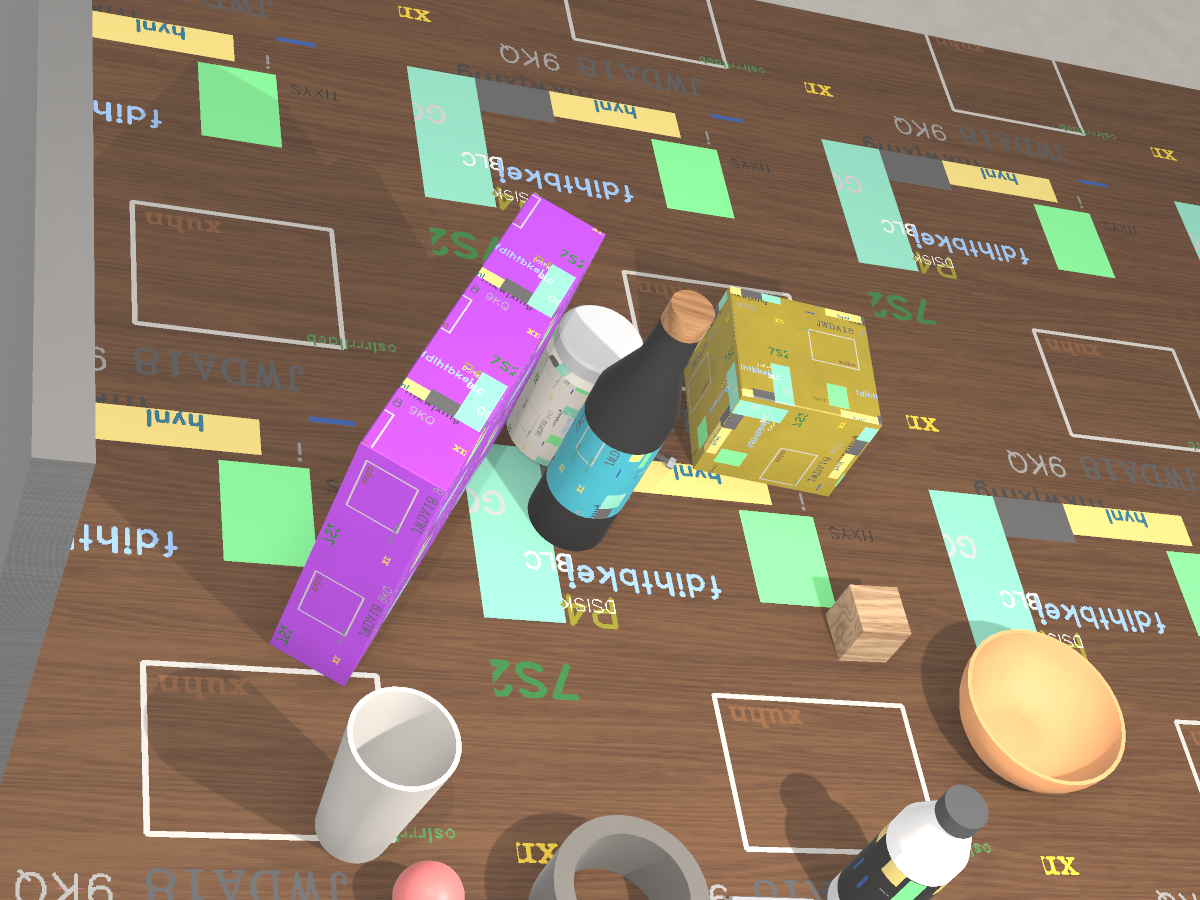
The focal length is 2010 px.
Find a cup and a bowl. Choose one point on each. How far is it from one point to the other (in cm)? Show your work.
Cup: pixel (396, 753), depth ≈ 120.1 cm
Bowl: pixel (1040, 713), depth ≈ 147.9 cm
Offset across the image ≈ 44.6 cm
Depth offset = 147.9 - 120.1 = 27.8 cm
Distance = sqrt(offset across the image^2 + depth offset^2) = sqrt(44.6^2 + 27.8^2) = 52.6 cm
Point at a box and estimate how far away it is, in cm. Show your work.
Location: (781, 393)
Opposite edges: (765, 483), (802, 303)
Size in the image = sqrt((802 - 765)^2 + (483 - 303)^2) = 184 px
True size ≈ 13.9 cm
Distance = focal length * true size / size in the image = 2010 * 13.9 / 184 = 151.8 cm
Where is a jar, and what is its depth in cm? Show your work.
Location: (568, 377)
Opposite edges: (514, 443), (616, 312)
Size in the image = sqrt((616 - 514)^2 + (443 - 312)^2) = 166 px
True size ≈ 12.3 cm
Distance = focal length * true size / size in the image = 2010 * 12.3 / 166 = 148.9 cm
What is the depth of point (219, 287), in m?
1.448
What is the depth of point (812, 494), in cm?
153.9
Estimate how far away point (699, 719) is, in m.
1.369
